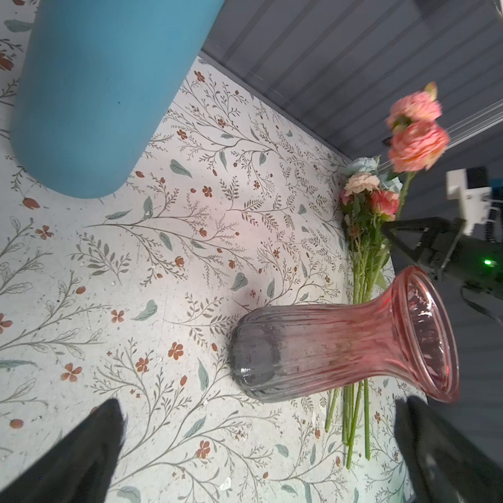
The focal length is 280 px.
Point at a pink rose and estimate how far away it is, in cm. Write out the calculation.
Position in the image: (421, 142)
Endpoints: (405, 128), (430, 167)
Size in the image = sqrt((430 - 405)^2 + (167 - 128)^2) = 46 px
Physical size: about 6.7 cm
Depth = focal length * physical size / size in the image = 280 * 6.7 / 46 = 40.8 cm
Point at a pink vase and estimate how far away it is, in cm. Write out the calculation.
Position in the image: (304, 350)
Endpoints: (232, 334), (452, 334)
Size in the image = 452 - 232 = 220 px
Physical size: about 22.4 cm
Depth = focal length * physical size / size in the image = 280 * 22.4 / 220 = 28.5 cm
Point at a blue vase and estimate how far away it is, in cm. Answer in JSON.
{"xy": [111, 53], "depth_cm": 15.6}
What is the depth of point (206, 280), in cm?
35.0
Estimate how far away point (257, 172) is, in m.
0.485
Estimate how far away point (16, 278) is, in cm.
22.5
